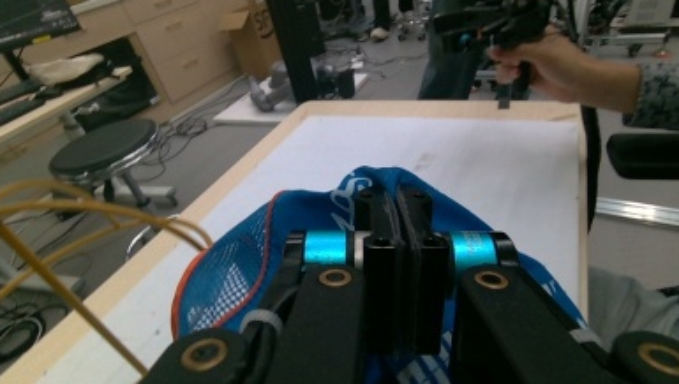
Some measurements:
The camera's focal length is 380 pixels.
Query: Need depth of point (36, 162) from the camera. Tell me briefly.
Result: Around 1.84m.
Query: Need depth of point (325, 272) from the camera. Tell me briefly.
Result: Around 0.07m.
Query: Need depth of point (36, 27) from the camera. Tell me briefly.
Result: Around 1.60m.
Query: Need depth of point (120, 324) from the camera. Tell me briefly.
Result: Around 0.46m.
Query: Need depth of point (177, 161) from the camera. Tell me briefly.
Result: Around 2.30m.
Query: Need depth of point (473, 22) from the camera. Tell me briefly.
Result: Around 0.49m.
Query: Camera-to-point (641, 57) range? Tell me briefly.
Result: Roughly 2.16m from the viewpoint.
